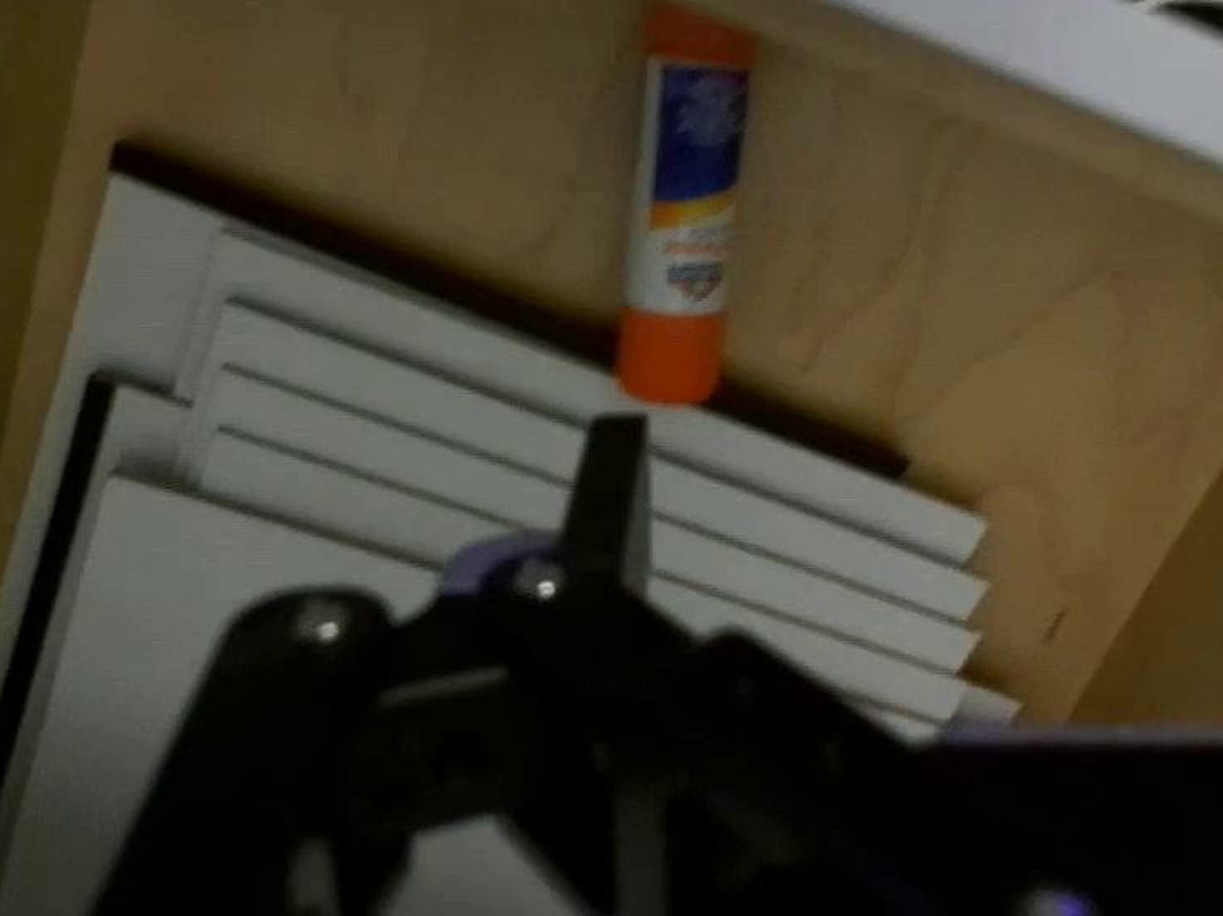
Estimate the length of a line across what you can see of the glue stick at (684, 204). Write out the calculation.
True span ~ 2.3 cm
Edge pixels: (642, 201), (735, 209)
Apparent span = sqrt((735 - 642)**2 + (209 - 201)**2) = 93 px
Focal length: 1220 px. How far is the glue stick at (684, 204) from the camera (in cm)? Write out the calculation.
Depth = focal length * true span / apparent span = 1220 * 2.3 / 93 = 30.2 cm
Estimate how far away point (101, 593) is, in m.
0.339
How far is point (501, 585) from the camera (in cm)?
11.4
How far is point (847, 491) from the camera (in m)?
0.355
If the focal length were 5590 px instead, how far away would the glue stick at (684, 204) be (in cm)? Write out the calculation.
Depth = focal length * true span / apparent span = 5590 * 2.3 / 93 = 138.2 cm
